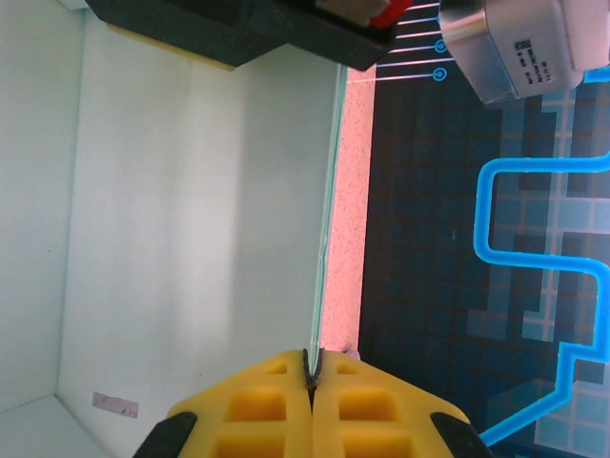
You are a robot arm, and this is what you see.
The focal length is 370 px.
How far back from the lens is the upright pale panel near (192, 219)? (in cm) Looks like 16.8 centimetres.
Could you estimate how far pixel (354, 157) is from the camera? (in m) 0.458 metres.
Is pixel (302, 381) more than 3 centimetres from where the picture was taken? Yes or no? yes
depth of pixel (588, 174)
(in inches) It's about 16.8 inches away.
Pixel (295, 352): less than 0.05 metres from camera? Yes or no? no
